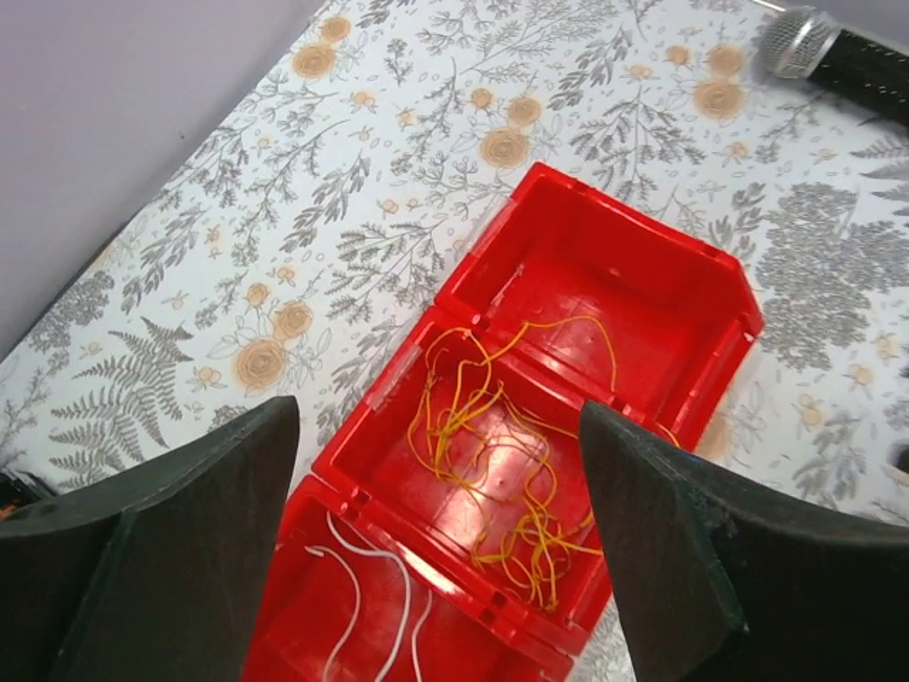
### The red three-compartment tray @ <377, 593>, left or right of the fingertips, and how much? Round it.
Estimate: 0.04m left.

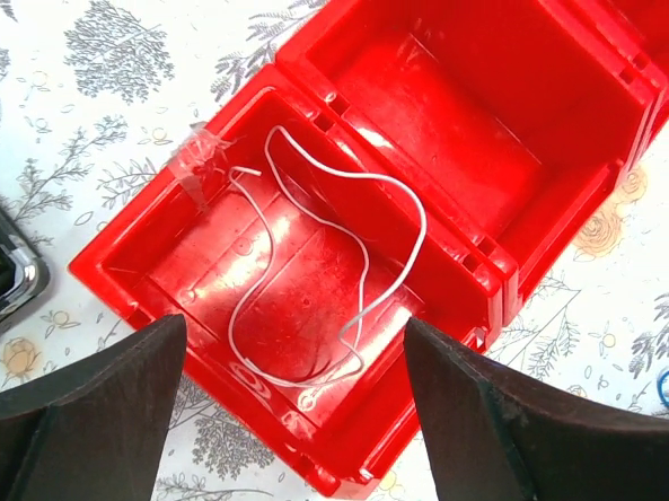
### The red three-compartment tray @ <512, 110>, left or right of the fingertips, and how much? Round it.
Estimate: 0.13m right.

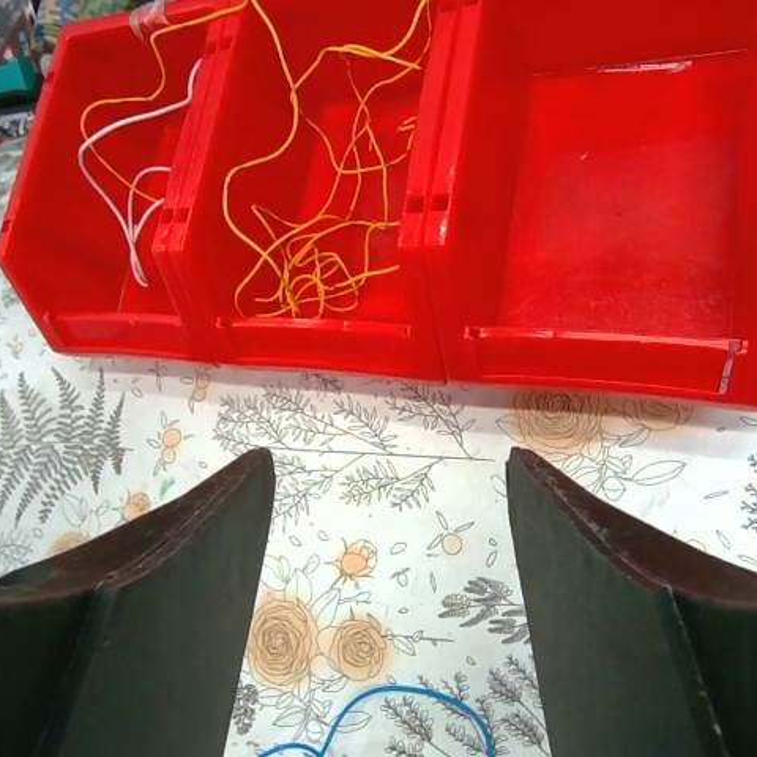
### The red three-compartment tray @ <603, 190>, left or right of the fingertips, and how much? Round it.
Estimate: 0.10m right.

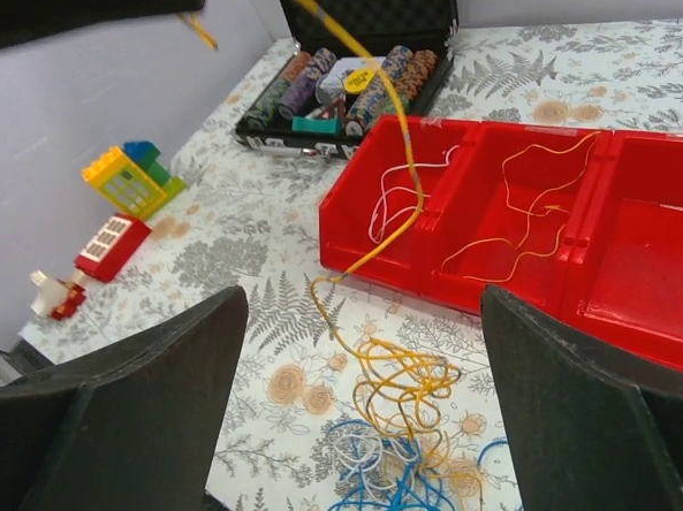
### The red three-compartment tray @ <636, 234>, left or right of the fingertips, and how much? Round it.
Estimate: 0.24m right.

